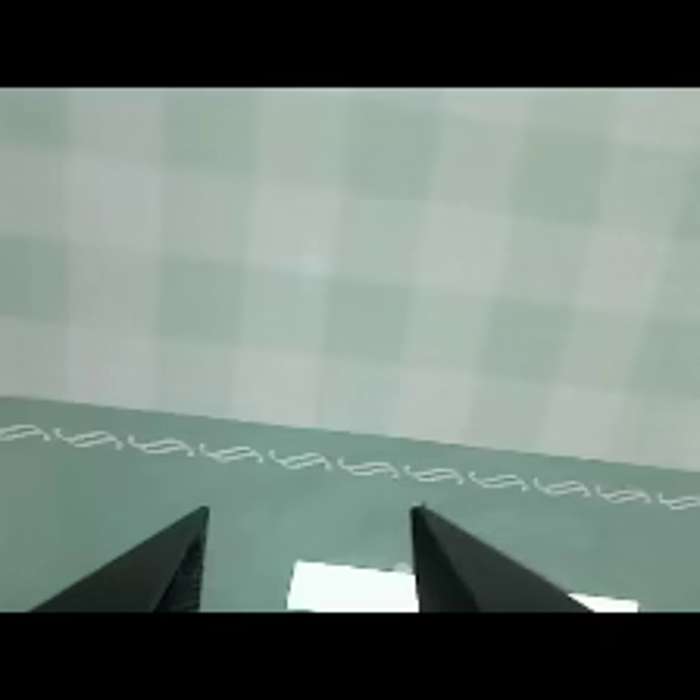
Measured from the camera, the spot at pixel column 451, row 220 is 35.9 cm away.
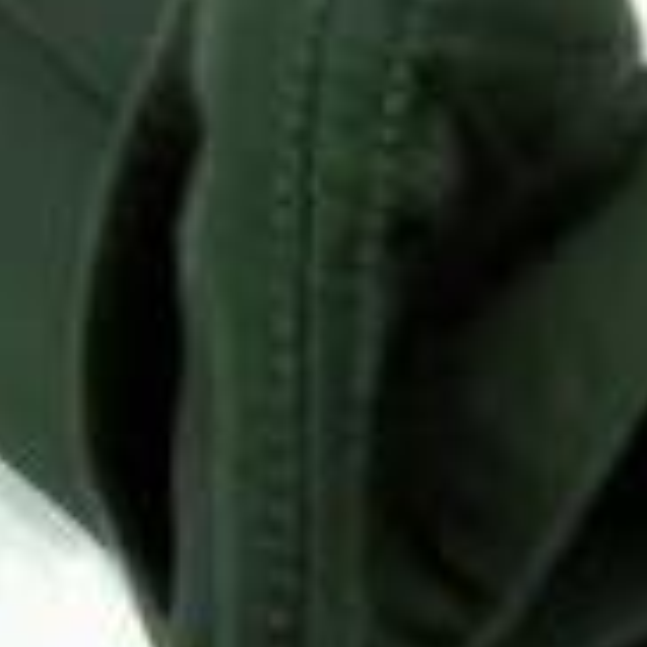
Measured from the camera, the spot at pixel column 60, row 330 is 47.3 cm away.
